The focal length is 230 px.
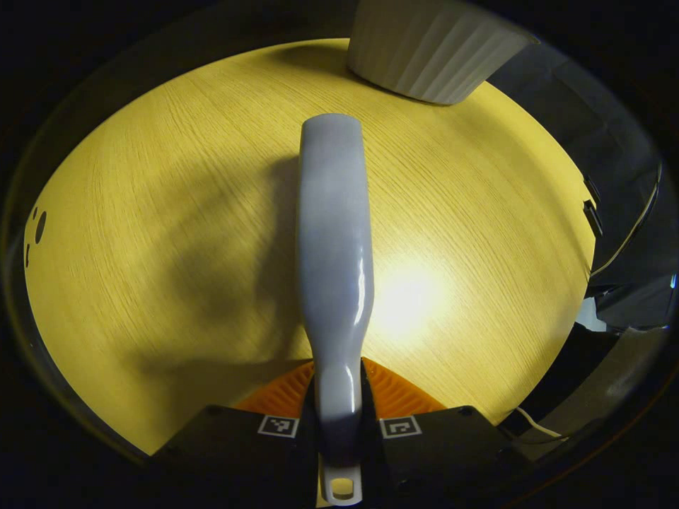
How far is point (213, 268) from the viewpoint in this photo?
0.13 metres

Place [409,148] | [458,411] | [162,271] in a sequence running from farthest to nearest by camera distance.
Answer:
1. [409,148]
2. [162,271]
3. [458,411]

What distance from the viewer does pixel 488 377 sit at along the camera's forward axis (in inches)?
5.83

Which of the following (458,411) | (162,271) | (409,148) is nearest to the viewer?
(458,411)

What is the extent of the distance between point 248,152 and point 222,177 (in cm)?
3.0

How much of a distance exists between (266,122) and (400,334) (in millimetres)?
214

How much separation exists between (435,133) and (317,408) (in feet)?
0.86

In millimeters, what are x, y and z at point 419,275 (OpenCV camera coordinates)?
(56, 17, 151)

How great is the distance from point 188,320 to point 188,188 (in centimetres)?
10.6

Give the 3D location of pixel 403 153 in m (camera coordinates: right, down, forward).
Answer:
(0.054, -0.098, 0.169)

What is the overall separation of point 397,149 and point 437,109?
0.371 feet

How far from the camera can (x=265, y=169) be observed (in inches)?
5.72

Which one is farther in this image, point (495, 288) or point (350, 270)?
point (495, 288)

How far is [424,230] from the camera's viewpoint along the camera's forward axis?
159mm

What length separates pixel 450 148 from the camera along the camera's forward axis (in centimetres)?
18.2

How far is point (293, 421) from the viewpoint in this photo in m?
0.06

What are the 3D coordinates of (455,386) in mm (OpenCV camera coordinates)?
(97, 126, 141)

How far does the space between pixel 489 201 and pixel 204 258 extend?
24.6 centimetres

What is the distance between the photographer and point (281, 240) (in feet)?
0.46

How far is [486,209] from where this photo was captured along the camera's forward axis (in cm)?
17.6

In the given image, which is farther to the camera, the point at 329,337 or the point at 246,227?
the point at 246,227

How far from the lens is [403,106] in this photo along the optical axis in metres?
0.18
